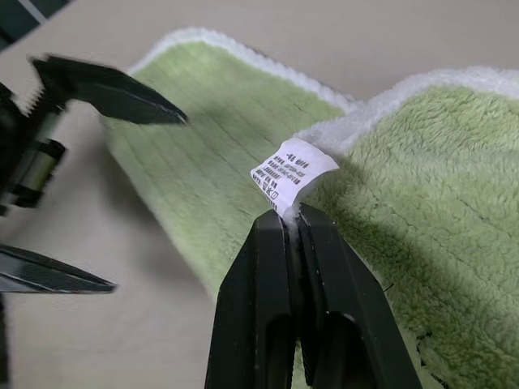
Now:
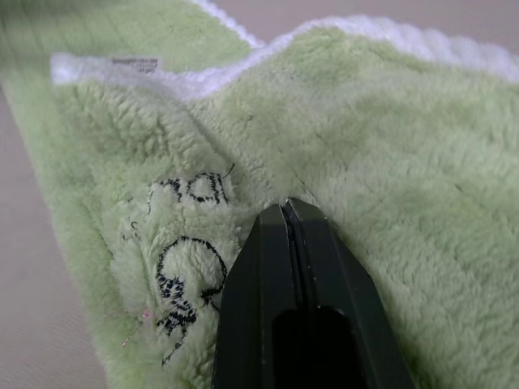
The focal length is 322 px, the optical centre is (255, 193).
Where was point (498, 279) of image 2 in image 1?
out of view
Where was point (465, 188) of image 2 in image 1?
out of view
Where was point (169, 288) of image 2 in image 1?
out of view
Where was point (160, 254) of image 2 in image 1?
out of view
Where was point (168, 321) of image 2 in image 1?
out of view
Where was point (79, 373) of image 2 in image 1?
out of view
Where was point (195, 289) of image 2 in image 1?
out of view
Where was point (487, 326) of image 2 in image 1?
out of view
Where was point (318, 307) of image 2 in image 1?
on the gripper
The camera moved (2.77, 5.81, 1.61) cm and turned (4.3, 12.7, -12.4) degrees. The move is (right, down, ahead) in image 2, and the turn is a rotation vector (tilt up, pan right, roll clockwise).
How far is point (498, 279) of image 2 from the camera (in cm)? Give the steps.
Match in image 1: out of view, so can't triangulate
Estimated depth ≈ 6.8 cm
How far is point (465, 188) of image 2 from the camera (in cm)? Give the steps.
Match in image 1: out of view, so can't triangulate
Estimated depth ≈ 8.1 cm
